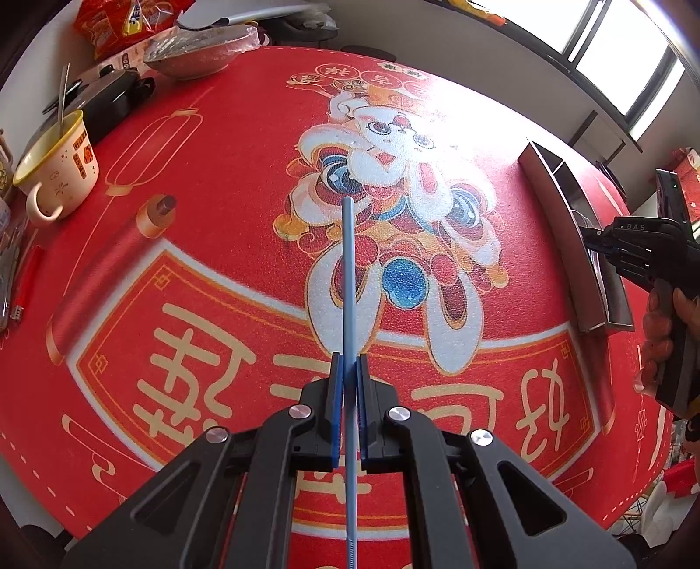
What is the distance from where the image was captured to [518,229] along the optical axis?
23.6 centimetres

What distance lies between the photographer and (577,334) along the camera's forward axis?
0.20 metres

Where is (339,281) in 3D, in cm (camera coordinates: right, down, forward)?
(-0.5, -0.6, 17.7)

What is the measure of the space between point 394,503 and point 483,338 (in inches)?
5.07

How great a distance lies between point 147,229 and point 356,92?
313 millimetres

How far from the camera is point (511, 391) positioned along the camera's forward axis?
164 mm

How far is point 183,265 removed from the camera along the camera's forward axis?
0.532ft

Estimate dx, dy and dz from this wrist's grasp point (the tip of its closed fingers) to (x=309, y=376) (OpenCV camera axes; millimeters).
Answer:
(-22, 14, 19)

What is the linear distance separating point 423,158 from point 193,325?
260 mm

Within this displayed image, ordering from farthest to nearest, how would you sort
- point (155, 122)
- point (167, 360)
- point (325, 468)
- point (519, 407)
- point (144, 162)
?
1. point (155, 122)
2. point (144, 162)
3. point (519, 407)
4. point (167, 360)
5. point (325, 468)

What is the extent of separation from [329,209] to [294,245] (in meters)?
0.04

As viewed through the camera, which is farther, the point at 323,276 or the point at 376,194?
the point at 376,194

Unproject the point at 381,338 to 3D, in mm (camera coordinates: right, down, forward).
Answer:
(21, 30, 166)

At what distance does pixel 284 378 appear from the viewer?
14.7 cm

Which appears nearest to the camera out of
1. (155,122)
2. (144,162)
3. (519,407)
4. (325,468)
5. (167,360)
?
(325,468)

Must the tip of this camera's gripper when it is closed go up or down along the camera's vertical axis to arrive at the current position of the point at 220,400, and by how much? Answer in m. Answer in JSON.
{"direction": "down", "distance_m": 0.028}

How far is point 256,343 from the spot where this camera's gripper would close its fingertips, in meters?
0.06

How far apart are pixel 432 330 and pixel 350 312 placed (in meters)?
0.07

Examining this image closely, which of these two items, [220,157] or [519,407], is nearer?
[519,407]

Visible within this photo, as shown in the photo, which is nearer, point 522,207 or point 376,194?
point 376,194

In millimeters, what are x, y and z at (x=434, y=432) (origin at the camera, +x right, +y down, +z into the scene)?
(25, 41, 69)

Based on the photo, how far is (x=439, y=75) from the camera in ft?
2.87

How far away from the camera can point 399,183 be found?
0.23 meters

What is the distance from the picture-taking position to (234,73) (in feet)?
0.96

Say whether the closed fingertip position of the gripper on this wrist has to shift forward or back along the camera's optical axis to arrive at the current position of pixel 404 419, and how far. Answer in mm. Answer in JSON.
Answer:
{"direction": "back", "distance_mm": 56}

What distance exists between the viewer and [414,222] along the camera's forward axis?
8.27 inches

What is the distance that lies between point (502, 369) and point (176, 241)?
258 millimetres
